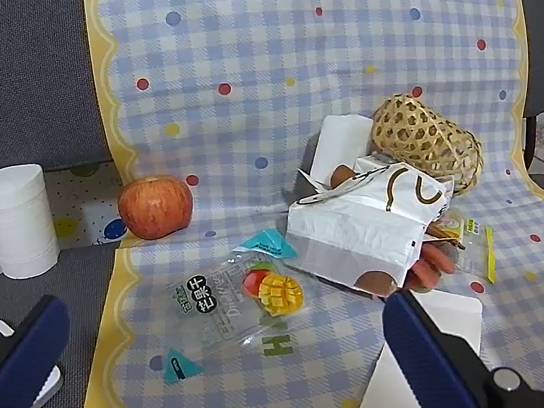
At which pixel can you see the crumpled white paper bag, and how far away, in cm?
(359, 227), 31 cm

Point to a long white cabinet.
I can't spot any long white cabinet.

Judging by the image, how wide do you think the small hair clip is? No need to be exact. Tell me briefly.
I can't answer that: there isn't a small hair clip in the photo.

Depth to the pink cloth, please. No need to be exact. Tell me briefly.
I can't tell, because I don't see any pink cloth.

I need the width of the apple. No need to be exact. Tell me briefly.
The real-world width of the apple is close to 8 cm.

